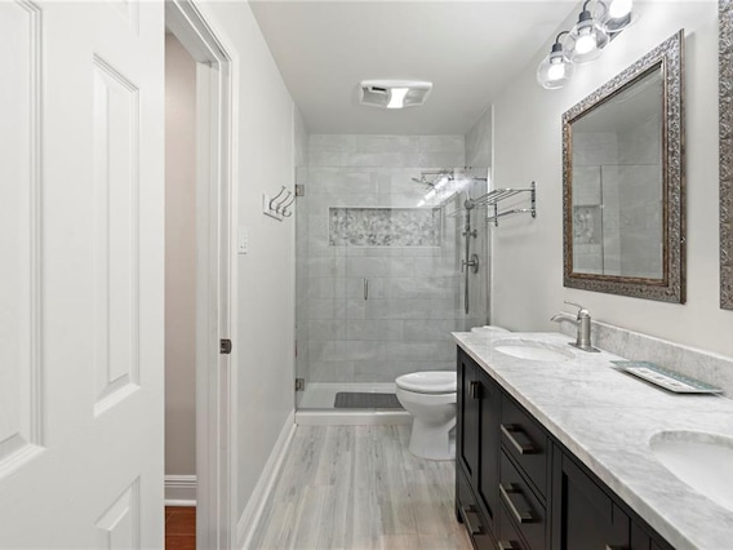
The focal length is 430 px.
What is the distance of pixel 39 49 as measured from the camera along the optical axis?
0.57m

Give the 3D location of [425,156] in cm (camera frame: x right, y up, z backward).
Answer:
(54, 109, -392)

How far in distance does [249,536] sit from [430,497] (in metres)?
0.93

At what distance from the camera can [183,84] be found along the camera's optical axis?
7.15 ft

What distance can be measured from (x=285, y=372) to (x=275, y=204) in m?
1.17

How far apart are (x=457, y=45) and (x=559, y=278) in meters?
1.33

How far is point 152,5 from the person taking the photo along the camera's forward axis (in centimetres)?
86

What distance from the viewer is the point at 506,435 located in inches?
53.2

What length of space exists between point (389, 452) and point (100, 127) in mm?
2542

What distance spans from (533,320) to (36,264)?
2.32 m

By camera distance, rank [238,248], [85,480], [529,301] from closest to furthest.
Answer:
[85,480] → [238,248] → [529,301]

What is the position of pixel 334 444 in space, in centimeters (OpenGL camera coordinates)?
(-21, -115, -288)

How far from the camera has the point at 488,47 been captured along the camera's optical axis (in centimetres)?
229

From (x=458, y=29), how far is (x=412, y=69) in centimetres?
47

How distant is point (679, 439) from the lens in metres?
0.89

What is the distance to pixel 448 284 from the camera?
140 inches

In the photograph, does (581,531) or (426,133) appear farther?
(426,133)

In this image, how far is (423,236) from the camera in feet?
11.8

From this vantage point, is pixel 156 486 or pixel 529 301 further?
pixel 529 301

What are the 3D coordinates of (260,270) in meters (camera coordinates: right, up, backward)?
(-0.53, 0.02, -2.12)

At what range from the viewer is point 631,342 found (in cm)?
152

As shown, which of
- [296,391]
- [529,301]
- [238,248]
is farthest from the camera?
[296,391]

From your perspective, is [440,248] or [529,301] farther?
[440,248]
